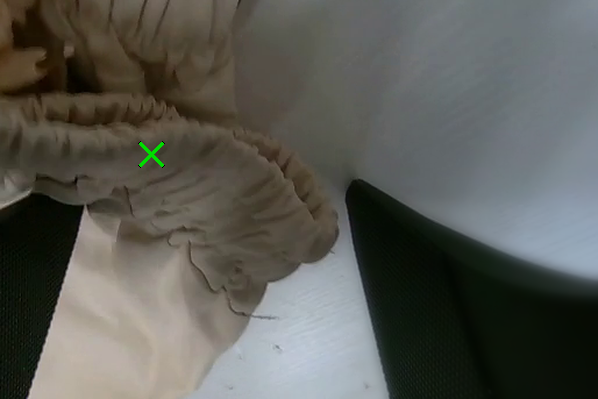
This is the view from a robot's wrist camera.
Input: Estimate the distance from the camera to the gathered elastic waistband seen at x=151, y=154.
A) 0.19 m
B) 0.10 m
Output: B
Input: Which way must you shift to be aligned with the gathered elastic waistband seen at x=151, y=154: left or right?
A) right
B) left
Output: B
